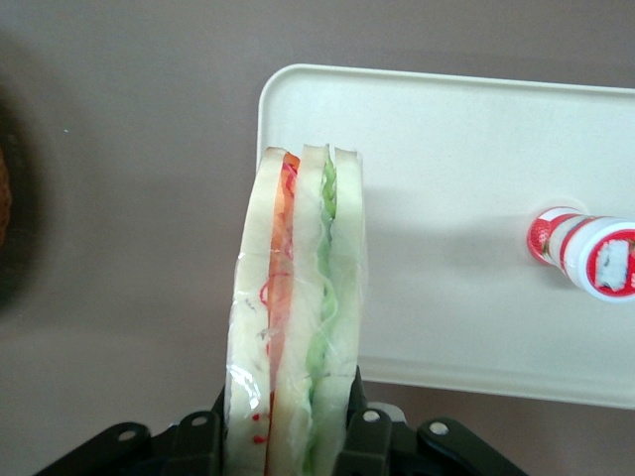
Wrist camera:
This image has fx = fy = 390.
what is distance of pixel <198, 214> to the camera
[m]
0.330 meters, roughly.
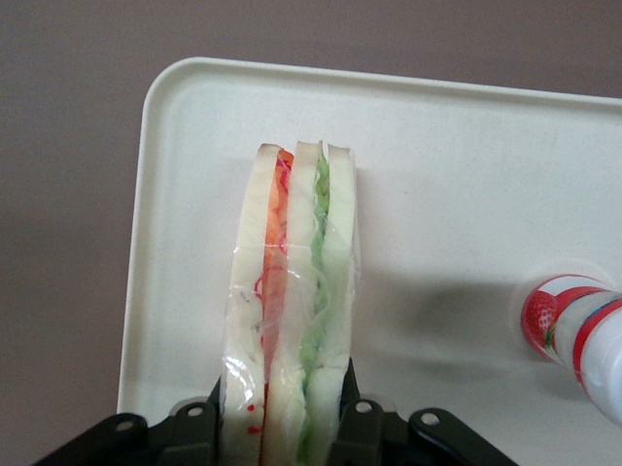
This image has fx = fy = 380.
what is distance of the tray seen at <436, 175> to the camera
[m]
0.202 meters, roughly.
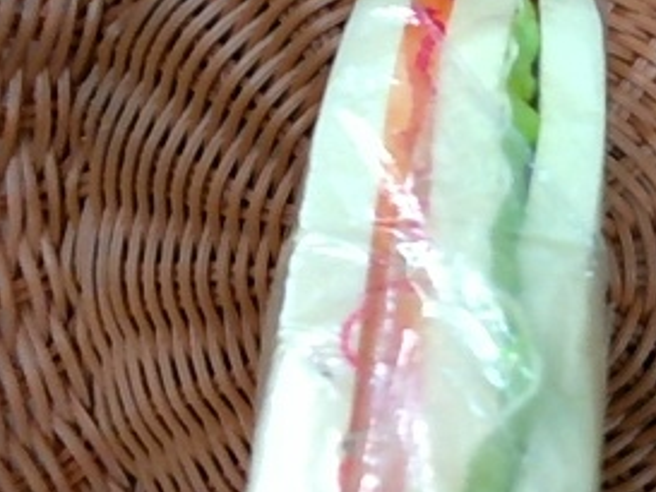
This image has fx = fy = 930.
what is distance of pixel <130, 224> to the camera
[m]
0.228 meters, roughly.
